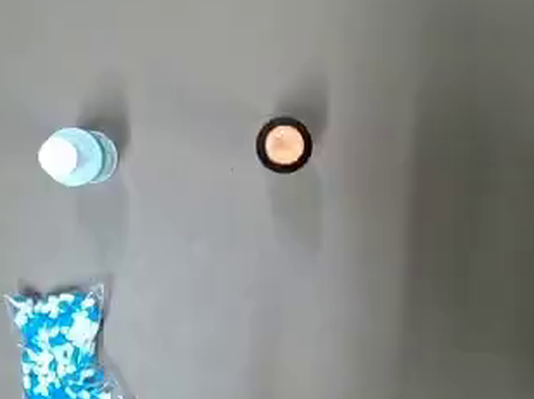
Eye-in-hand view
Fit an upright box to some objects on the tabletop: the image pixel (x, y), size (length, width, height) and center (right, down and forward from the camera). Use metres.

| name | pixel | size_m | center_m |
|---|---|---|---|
| white bottle | [71, 156] | [0.043, 0.038, 0.100] | [-0.148, -0.034, 0.550] |

